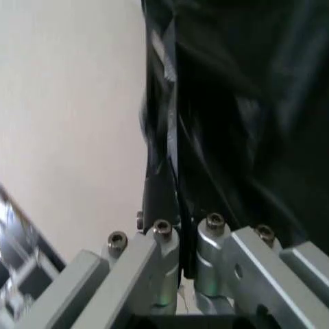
**Question:** camera to the point at (34,142) distance pls
I need it in centimeters. Round it. Number only.
**Answer:** 45

**Question:** How much distance lies between the point at (34,142) and the point at (47,52), point to point (centimeters)? Round it. Number only.
**Answer:** 18

**Question:** Find which of the point at (16,86) and the point at (47,52) lies farther from the camera.
**Answer:** point at (16,86)

**Question:** Which lies at the greater depth: the point at (38,40) or the point at (96,178)?
**Answer:** point at (96,178)

